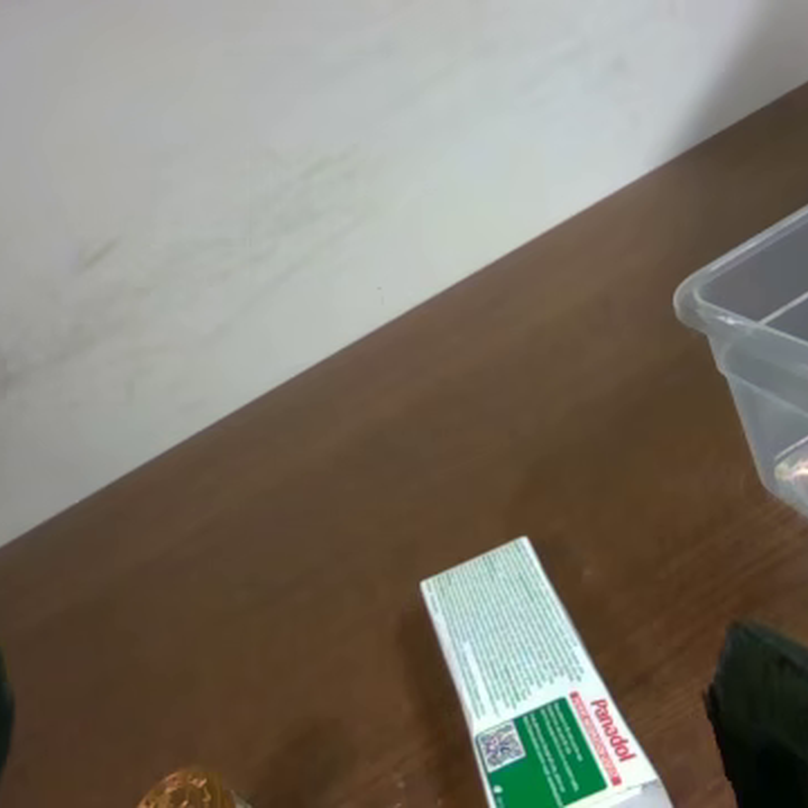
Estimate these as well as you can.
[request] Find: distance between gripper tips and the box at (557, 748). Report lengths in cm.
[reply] About 16.5 centimetres
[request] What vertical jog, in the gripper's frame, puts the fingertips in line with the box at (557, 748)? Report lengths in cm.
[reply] Down 12.6 centimetres
